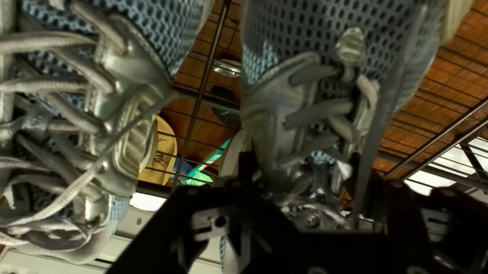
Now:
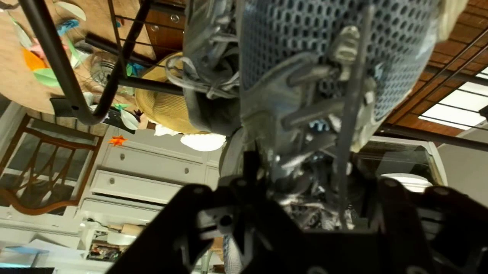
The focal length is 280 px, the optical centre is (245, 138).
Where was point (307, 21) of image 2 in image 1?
moved
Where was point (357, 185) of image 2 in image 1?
on the gripper
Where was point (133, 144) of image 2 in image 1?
hidden
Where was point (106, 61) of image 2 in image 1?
hidden
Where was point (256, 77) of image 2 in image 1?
moved
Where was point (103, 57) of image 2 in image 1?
hidden
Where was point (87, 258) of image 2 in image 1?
out of view
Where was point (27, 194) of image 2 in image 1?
out of view
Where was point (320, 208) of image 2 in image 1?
moved
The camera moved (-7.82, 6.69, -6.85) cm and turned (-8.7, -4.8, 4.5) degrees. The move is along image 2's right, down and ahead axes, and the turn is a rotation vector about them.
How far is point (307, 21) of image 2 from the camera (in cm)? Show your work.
Match in image 1: it moved, so can't triangulate
Estimated depth ~ 11.4 cm
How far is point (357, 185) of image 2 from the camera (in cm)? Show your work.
Match in image 1: it moves with the camera, so can't triangulate
Estimated depth ~ 14.0 cm
